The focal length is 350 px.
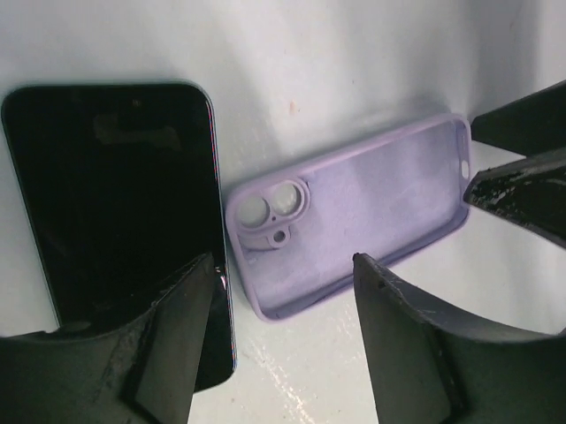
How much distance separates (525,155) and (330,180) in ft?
0.41

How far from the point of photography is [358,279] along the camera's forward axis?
13.6 centimetres

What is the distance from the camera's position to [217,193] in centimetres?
14.4

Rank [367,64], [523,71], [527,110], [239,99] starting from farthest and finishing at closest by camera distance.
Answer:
1. [523,71]
2. [527,110]
3. [367,64]
4. [239,99]

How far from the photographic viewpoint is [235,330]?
0.17 m

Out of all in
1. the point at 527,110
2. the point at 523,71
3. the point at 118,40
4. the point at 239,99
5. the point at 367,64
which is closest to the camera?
the point at 118,40

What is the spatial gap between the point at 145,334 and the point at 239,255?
3.38 inches

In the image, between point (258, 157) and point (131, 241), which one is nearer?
point (131, 241)

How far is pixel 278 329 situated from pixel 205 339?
0.139 feet

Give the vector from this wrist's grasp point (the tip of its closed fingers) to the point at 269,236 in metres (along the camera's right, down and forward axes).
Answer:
(-0.005, -0.007, 0.019)

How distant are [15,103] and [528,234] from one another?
31.7 cm

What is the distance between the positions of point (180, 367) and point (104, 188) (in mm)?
68

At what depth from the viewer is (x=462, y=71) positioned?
0.19 meters

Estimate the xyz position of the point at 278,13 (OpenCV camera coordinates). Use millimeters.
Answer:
(-2, -83, 144)

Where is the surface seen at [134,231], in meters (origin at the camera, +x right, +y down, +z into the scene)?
(-0.057, 0.007, 0.133)

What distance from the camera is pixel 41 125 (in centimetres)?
11.3

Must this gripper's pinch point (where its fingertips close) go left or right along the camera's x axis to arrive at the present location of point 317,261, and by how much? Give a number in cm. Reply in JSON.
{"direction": "right", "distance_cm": 2.0}

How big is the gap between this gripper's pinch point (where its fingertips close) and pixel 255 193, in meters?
0.03

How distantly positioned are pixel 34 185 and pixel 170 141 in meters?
0.05

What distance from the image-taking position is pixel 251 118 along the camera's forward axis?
0.493 feet

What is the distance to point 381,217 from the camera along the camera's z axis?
19.5 cm

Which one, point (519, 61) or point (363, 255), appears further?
point (519, 61)

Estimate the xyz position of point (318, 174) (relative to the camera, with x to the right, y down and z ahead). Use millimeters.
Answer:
(17, -19, 171)

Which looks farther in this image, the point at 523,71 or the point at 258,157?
the point at 523,71

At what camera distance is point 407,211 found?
0.664ft

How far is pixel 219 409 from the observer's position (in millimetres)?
184

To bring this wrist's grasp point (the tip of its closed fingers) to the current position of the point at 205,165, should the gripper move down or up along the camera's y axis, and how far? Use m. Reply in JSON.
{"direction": "up", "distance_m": 0.037}
